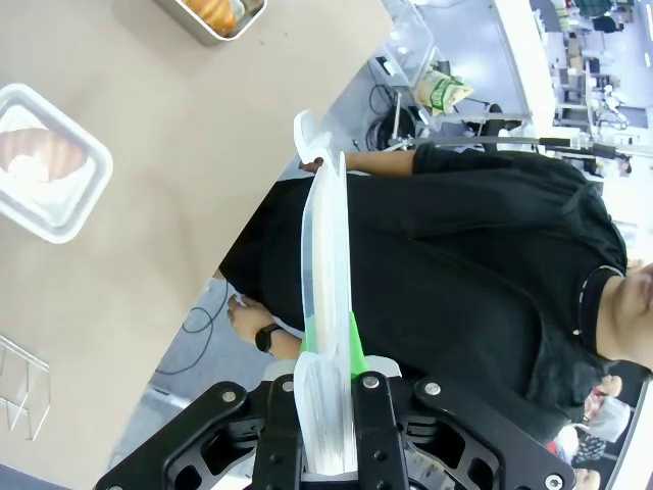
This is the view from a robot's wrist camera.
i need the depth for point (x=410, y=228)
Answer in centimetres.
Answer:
The camera is 53.7 centimetres from point (x=410, y=228).
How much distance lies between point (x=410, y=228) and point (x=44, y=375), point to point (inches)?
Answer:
approx 22.9 inches
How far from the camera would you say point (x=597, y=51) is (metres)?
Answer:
3.700 metres.
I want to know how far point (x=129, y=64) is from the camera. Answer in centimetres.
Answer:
42.5 centimetres.
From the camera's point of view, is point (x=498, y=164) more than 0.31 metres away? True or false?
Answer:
true
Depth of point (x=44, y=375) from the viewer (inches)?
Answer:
About 15.8 inches from the camera.
